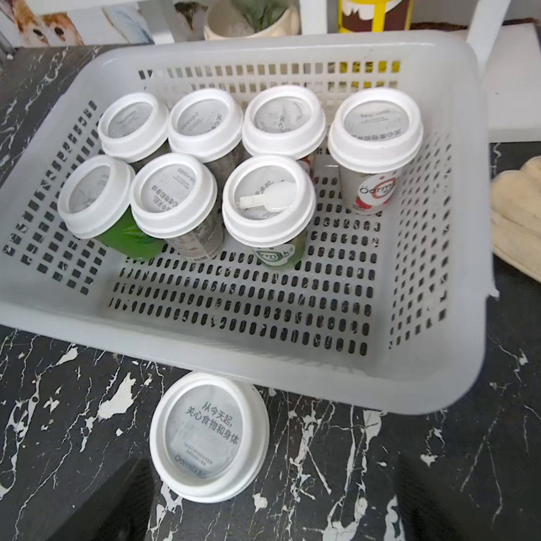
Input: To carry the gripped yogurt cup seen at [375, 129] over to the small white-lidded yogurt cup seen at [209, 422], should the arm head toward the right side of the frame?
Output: no
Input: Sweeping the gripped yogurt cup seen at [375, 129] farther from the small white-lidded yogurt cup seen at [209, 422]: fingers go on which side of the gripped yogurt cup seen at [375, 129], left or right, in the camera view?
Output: left
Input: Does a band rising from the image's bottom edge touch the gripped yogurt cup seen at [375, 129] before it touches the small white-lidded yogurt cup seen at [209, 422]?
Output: no
